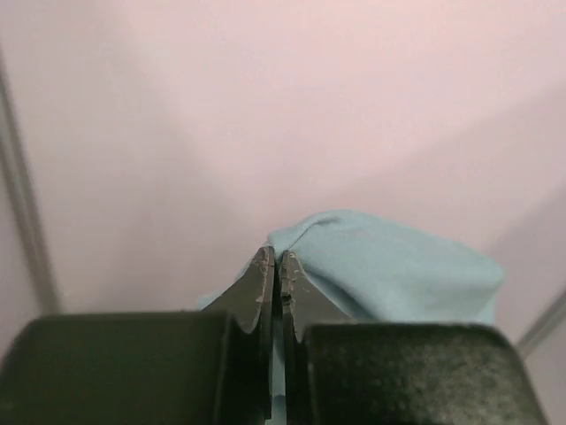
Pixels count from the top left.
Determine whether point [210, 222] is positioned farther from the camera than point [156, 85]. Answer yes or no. yes
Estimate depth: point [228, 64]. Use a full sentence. The estimated depth of point [228, 64] from the camera is 0.494 metres.
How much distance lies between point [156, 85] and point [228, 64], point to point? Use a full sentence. From point [156, 85] to point [228, 64] it is 0.111 metres.
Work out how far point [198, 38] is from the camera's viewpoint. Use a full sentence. The camera sees point [198, 38] at a depth of 0.472 metres.
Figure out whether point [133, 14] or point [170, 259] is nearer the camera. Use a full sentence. Out of point [170, 259] and point [133, 14], closest to the camera is point [133, 14].
